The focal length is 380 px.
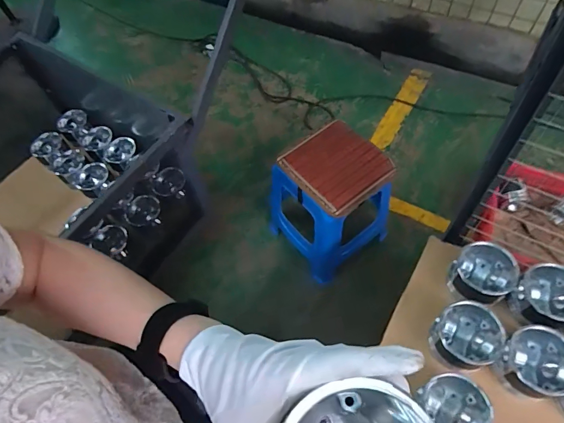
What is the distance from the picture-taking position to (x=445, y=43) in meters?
2.06

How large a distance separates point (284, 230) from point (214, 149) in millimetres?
673

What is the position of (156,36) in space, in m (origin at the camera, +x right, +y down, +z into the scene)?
(-0.805, -1.123, 2.425)

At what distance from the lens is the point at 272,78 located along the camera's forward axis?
6.638 feet

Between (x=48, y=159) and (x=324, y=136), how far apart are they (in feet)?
3.34

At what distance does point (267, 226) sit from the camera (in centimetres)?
160.3

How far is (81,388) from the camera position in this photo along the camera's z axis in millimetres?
240

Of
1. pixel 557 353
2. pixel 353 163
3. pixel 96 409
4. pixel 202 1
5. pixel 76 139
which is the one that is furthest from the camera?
pixel 202 1

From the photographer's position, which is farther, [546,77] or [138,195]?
[138,195]

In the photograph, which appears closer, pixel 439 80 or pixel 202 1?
pixel 439 80

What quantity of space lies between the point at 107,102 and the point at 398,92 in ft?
4.39

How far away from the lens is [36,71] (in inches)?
54.74

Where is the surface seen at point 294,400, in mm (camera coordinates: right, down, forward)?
(8, 121, 243)

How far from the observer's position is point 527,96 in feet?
1.70

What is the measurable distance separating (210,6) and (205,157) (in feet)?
4.05

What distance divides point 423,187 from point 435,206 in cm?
10.4

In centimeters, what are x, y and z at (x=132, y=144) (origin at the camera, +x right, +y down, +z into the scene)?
(-54.4, -24.3, 137.5)

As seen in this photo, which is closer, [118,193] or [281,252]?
[118,193]

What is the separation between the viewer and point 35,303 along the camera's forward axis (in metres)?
0.35

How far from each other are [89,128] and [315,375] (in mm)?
1501

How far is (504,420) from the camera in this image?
0.69 meters

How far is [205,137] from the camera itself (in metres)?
1.92

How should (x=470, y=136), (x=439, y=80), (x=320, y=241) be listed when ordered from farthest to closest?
(x=439, y=80) → (x=470, y=136) → (x=320, y=241)
